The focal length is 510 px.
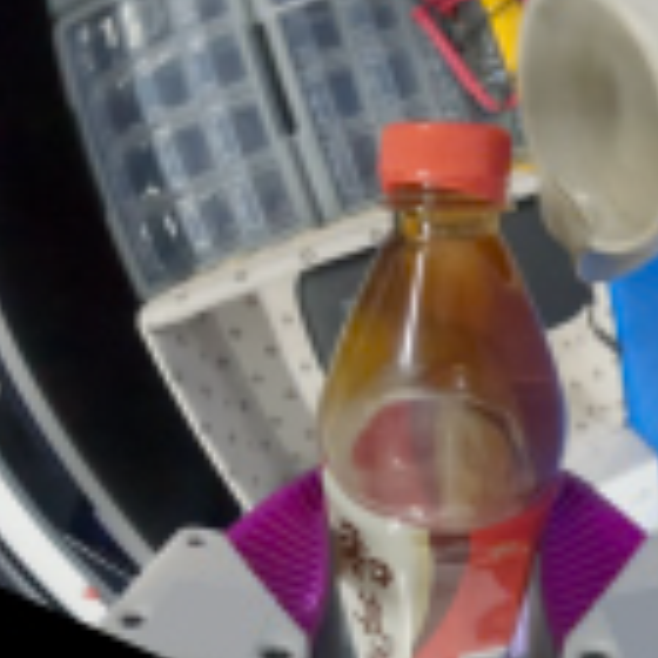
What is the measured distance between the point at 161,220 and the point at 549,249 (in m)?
0.31

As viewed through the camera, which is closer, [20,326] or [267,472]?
[20,326]

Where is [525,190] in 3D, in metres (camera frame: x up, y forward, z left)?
(0.093, 0.320, -0.132)

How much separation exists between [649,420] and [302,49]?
0.41 meters

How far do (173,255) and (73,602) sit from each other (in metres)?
0.60

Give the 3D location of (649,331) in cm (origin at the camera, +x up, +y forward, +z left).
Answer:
(-0.8, 31.7, -22.6)

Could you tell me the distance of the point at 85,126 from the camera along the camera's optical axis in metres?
0.38

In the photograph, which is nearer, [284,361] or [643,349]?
[643,349]

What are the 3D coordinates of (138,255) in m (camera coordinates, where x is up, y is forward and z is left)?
(0.057, 0.419, 0.167)

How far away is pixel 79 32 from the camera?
13.93 inches

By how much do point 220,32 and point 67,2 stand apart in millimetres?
160

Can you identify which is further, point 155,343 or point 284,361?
point 284,361

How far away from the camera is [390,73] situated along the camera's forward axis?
0.37 m

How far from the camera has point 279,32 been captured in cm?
35.6

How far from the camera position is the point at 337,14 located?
352 millimetres

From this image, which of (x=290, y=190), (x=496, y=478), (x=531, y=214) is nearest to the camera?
(x=496, y=478)

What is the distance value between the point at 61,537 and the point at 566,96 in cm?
61.8

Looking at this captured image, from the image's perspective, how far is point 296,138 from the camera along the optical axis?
387 mm

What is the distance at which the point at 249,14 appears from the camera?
352mm

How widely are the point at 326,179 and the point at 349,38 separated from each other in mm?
116

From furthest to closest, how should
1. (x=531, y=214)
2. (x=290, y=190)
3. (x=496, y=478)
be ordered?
(x=290, y=190) → (x=531, y=214) → (x=496, y=478)

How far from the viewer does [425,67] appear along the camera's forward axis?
14.45 inches

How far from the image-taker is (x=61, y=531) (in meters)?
0.49
